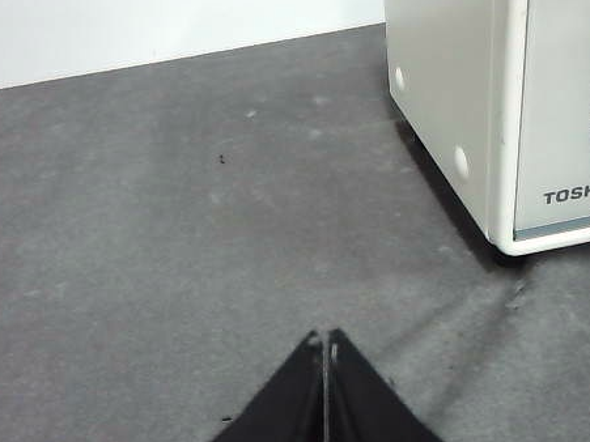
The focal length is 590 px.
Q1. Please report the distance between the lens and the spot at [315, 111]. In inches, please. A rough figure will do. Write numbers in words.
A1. Twenty inches.

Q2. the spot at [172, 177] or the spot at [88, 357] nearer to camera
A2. The spot at [88, 357].

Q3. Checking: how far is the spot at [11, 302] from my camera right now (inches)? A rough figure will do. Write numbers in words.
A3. Fourteen inches.

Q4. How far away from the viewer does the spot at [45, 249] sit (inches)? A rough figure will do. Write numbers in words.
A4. Sixteen inches.

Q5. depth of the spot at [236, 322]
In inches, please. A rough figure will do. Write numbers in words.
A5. Twelve inches.

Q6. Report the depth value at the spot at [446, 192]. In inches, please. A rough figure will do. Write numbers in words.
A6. Fifteen inches.

